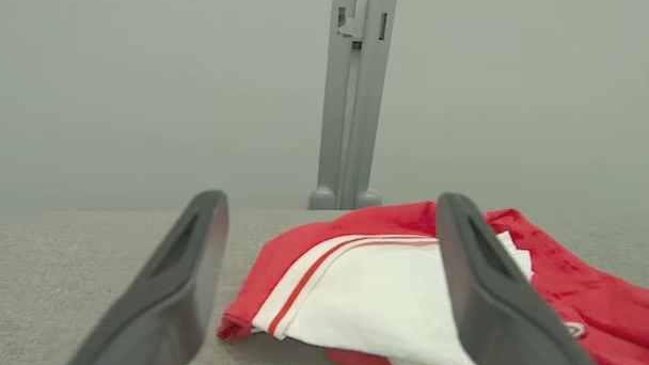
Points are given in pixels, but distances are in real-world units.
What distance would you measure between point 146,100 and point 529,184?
58.9 centimetres

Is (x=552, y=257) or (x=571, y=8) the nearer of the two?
(x=552, y=257)

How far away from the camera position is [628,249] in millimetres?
445

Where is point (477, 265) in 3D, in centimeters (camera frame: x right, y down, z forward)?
(2.5, 1.4, 8.7)

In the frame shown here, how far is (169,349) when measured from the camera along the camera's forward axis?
0.08 meters

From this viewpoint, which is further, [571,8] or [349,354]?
[571,8]

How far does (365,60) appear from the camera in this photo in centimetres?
70.6

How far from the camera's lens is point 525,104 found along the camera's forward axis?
770mm

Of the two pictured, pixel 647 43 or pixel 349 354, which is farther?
pixel 647 43

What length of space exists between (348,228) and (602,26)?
23.88 inches

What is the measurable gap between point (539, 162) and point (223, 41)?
51.1 centimetres

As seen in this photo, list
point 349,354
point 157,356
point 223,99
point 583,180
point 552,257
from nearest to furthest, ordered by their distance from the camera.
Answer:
point 157,356 → point 349,354 → point 552,257 → point 223,99 → point 583,180

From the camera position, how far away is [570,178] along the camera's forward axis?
841 mm

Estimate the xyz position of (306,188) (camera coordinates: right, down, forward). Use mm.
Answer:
(-27, 8, 785)

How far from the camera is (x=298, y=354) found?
0.952 feet

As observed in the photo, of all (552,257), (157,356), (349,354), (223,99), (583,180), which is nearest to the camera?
(157,356)

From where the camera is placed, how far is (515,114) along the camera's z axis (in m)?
0.78

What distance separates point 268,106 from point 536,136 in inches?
16.02

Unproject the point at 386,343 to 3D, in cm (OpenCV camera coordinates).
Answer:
(3.0, 7.8, 25.4)

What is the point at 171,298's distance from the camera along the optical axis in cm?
7.7

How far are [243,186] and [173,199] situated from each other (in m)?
0.10

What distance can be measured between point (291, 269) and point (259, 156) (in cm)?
47.4

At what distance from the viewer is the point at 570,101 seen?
780 mm
